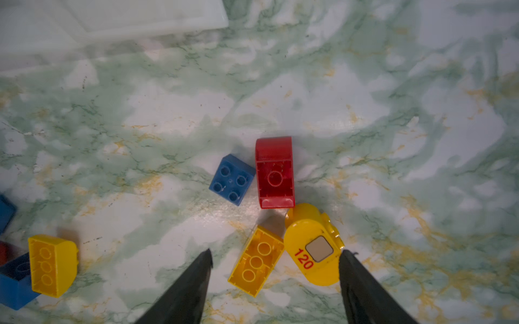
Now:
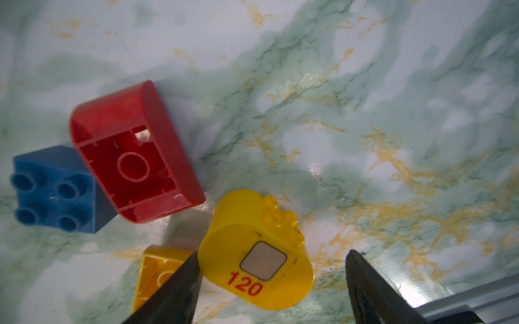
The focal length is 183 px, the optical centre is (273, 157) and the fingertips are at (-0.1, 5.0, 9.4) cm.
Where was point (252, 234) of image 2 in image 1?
[319, 230]
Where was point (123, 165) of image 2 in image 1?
[270, 176]
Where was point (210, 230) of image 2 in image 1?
[296, 220]
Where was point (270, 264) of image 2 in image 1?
[322, 252]
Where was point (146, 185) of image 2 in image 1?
[276, 189]
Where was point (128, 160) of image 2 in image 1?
[273, 174]
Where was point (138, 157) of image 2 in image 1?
[279, 174]
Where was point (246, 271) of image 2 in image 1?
[307, 251]
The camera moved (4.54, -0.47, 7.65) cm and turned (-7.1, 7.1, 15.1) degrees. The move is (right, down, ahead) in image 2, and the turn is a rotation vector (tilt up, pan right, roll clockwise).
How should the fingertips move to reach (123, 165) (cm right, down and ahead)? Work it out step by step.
Same point in image 1: (270, 176)
Lens distortion: small
Without the rotation = (270, 176) rotated by (7.1, -7.1, -15.1) degrees = (250, 157)
Shift in x = 250 - 123 = 127 px
Pixels from centre = 250 - 273 = -23 px
Depth = (focal length × move right - pixels from centre × move ahead) / shift = (183 × 4.54 - (-23) × 7.65) / 127 = (830.82 - (-175.95)) / 127 = 1006.77 / 127 = 7.9 cm
Right of the camera = (x - centre x) × depth / focal length = (123 - 273) × 7.9 / 183 = -6.5 cm
Down from the camera = (y - centre y) × depth / focal length = (165 - 157) × 7.9 / 183 = 0.3 cm
Offset = (right, down, depth) - fingertips = (-6.5, 0.3, 7.9) - (-0.1, 5.0, 9.4) = (-6.4, -4.7, -1.5) cm
Between the fingers? no
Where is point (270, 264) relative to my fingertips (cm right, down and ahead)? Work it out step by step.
Same point in image 1: (322, 252)
Lens distortion: small
Without the rotation = (322, 252) rotated by (7.1, -7.1, -15.1) degrees = (315, 211)
Shift in y = 211 - 264 = -53 px
Pixels from centre = 211 - 157 = 54 px
Depth = (focal length × move down - pixels from centre × move ahead) / shift = (183 × (-0.47) - 54 × 7.65) / (-53) = (-86.01 - 413.1) / (-53) = -499.11 / (-53) = 9.4 cm
Right of the camera ≈ -0.1 cm
Down from the camera ≈ 5.2 cm
Offset = (right, down, depth) - fingertips = (-0.1, 5.2, 9.4) - (-0.1, 5.0, 9.4) = (0.0, 0.2, 0.0) cm
Between the fingers? yes
